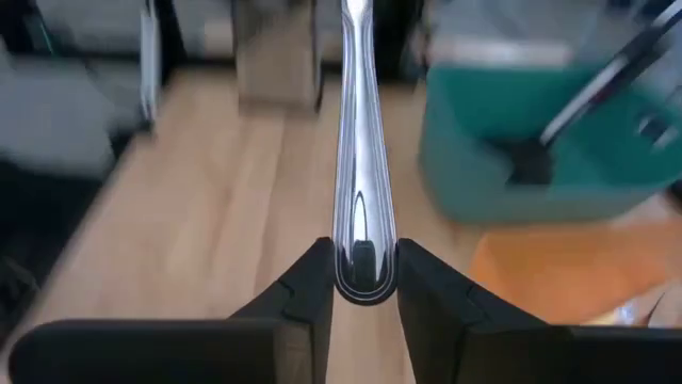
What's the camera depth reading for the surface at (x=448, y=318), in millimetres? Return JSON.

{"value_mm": 67}

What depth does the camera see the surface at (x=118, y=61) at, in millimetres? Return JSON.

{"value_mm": 570}

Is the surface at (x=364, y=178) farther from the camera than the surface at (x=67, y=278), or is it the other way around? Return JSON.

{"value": "surface at (x=67, y=278)"}

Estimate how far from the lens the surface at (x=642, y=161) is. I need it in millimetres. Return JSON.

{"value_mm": 403}

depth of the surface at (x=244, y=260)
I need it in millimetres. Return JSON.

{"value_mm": 347}

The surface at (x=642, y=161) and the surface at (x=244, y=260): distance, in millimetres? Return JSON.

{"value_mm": 468}

